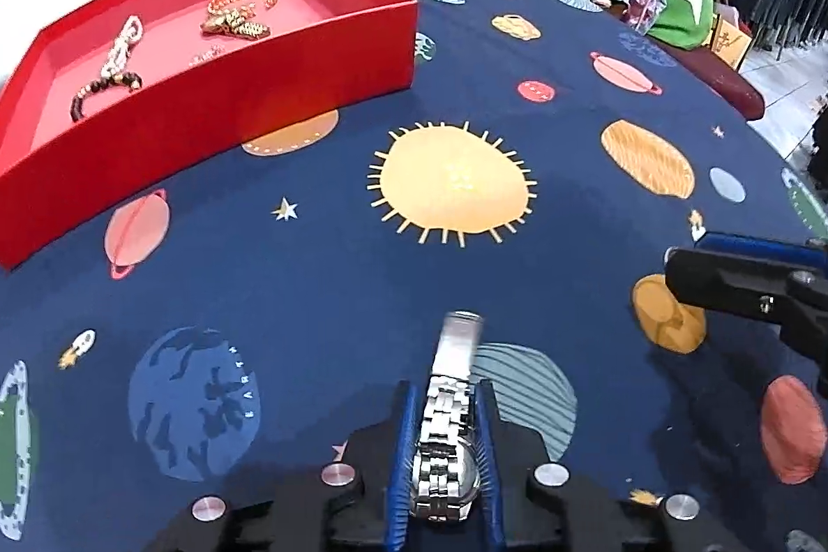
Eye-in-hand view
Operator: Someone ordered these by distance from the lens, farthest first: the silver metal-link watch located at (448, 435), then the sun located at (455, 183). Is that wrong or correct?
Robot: Wrong.
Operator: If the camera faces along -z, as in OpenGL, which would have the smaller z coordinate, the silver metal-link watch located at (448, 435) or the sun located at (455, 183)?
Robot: The sun.
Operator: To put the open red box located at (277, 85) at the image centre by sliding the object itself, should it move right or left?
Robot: Right.
